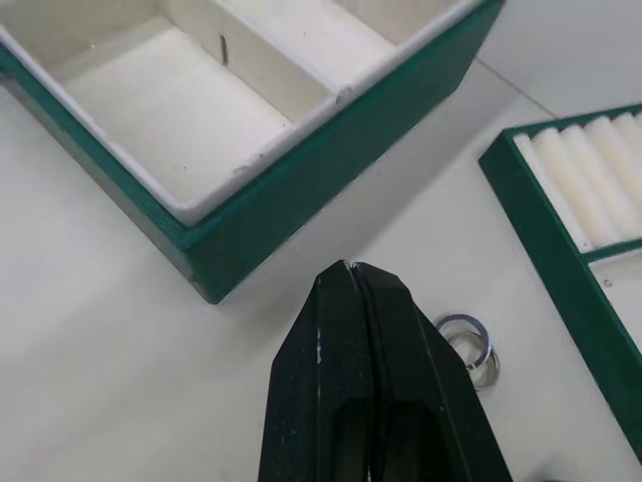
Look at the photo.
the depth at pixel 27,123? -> About 0.172 m
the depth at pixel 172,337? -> About 0.141 m
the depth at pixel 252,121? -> About 0.183 m
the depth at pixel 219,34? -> About 0.181 m
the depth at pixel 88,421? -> About 0.126 m
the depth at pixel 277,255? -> About 0.160 m
